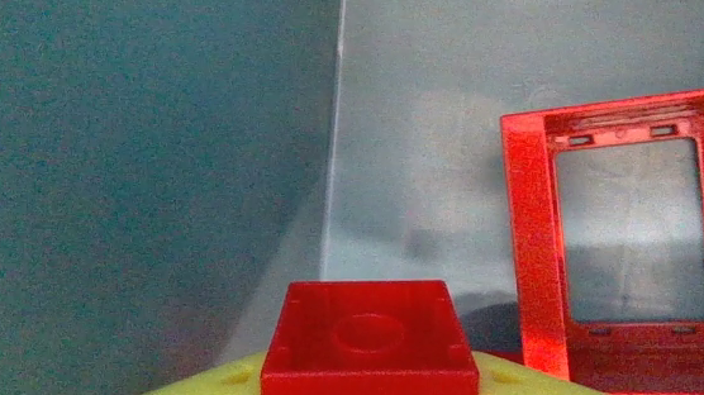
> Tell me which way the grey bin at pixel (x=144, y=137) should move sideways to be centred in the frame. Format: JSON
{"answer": "right"}
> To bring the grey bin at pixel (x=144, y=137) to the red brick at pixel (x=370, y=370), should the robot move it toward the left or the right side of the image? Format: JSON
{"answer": "right"}
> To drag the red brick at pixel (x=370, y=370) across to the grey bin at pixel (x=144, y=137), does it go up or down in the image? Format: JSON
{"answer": "up"}
